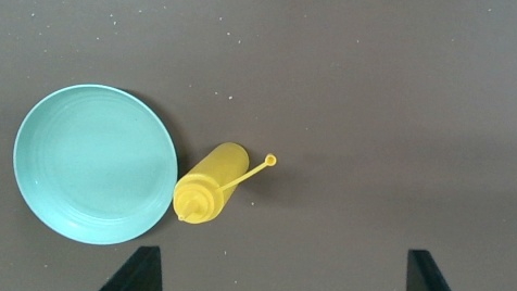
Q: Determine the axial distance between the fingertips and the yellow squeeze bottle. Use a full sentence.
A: The yellow squeeze bottle lies ahead of the gripper tips, along the gripper axis, by 21.2 cm.
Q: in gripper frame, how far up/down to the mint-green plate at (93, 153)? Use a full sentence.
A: The gripper's vertical error to the mint-green plate at (93, 153), expressed in its own frame, is 4.1 cm down.
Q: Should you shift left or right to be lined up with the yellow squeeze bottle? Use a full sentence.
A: Measured against the claw, the yellow squeeze bottle lies left.
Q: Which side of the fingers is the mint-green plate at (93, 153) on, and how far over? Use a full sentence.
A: Centering the tool tip on the mint-green plate calls for a sideways translation of 26.2 cm to the left.
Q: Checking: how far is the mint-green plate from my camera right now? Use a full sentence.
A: From where the picture was taken, the mint-green plate is about 52.1 cm away.
